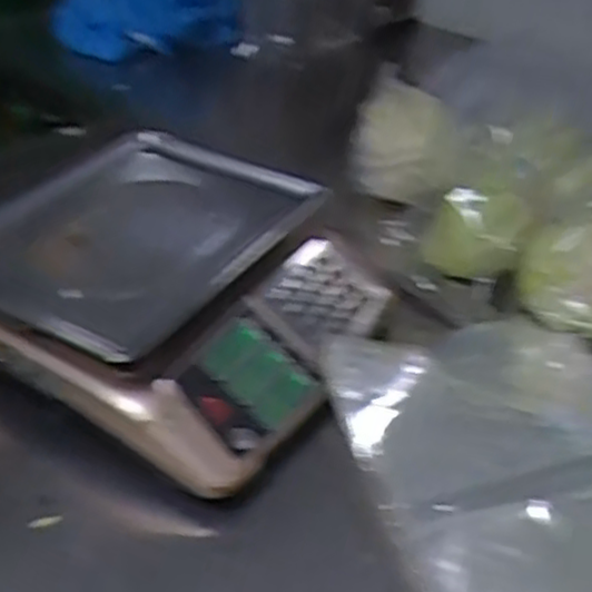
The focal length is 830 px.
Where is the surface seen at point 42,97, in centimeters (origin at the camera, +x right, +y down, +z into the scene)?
(-37.3, -29.2, 122.1)

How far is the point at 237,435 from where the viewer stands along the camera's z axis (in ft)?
2.185

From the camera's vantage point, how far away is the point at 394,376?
78.0cm

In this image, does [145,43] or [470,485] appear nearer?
[470,485]

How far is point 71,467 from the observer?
0.703 m

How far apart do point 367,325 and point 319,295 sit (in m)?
0.066

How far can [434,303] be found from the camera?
0.873 meters

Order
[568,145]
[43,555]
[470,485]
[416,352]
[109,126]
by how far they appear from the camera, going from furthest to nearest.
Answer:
1. [109,126]
2. [568,145]
3. [416,352]
4. [470,485]
5. [43,555]

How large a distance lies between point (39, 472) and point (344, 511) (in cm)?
27.8

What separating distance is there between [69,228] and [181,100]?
0.605m

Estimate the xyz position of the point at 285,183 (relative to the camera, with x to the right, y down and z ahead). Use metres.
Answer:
(-0.011, -0.112, 0.829)

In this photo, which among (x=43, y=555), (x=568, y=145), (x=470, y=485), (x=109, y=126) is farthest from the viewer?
(x=109, y=126)

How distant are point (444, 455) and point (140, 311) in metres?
0.287

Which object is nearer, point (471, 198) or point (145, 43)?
point (471, 198)

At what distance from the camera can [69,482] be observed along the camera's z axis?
0.715m

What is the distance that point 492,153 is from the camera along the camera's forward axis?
915 mm

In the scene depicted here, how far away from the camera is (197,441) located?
647mm

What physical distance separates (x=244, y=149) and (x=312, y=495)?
0.855 m

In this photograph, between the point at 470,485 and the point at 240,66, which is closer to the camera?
the point at 470,485

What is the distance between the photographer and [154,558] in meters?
0.625

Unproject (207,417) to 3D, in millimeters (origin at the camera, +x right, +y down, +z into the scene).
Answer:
(-71, 98, 659)

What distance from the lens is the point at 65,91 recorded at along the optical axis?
3.859ft

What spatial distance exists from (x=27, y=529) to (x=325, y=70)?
89.3 centimetres
